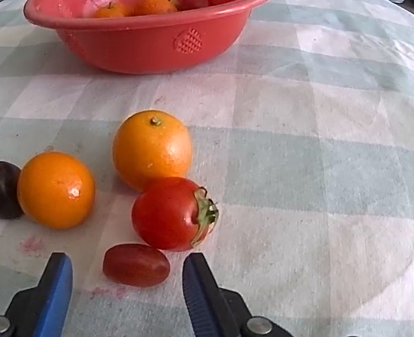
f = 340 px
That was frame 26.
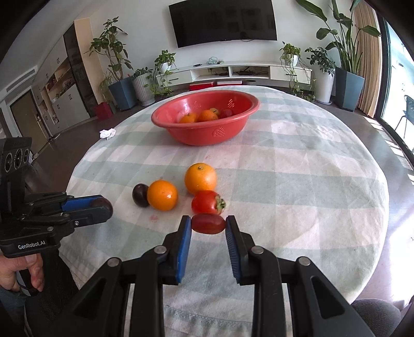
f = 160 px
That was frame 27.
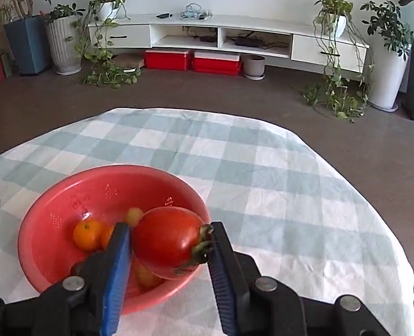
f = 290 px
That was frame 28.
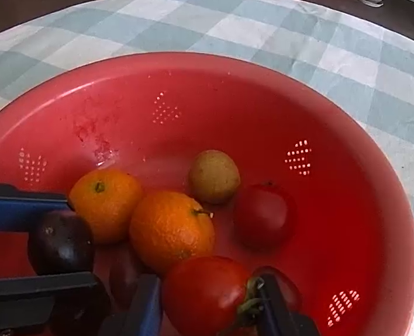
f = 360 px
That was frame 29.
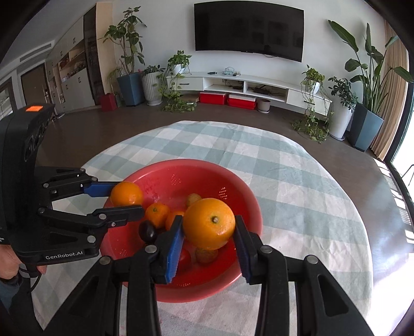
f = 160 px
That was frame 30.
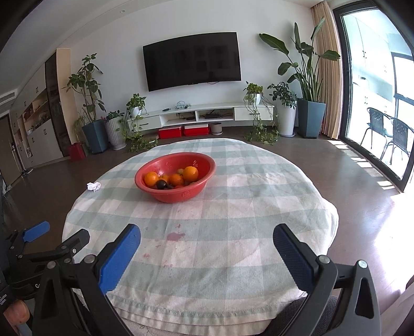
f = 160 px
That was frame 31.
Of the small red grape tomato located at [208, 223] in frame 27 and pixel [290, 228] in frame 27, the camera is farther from pixel [290, 228] in frame 27.
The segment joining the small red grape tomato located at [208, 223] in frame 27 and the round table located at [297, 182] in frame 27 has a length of 138 mm.
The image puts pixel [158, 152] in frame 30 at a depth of 357 mm.
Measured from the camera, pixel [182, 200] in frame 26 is 130 mm away.
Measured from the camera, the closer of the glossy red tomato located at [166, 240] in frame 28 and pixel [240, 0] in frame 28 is the glossy red tomato located at [166, 240] in frame 28.
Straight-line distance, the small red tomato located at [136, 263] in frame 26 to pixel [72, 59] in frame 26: 204 mm.
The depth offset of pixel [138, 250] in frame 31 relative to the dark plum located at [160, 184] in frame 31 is -122 mm.
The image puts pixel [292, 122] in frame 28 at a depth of 1557 mm.
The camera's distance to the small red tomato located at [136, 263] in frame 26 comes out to 126 mm.
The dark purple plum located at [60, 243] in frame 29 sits 115 mm from the camera.
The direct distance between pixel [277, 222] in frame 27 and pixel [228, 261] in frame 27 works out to 65 mm.
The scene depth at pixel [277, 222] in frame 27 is 153 mm.
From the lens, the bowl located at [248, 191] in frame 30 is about 197 mm away.
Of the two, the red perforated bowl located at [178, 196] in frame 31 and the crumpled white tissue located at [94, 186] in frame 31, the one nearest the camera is the red perforated bowl.
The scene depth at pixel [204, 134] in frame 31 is 2268 mm.
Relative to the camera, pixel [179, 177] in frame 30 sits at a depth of 247 mm.
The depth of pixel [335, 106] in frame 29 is 168 mm.
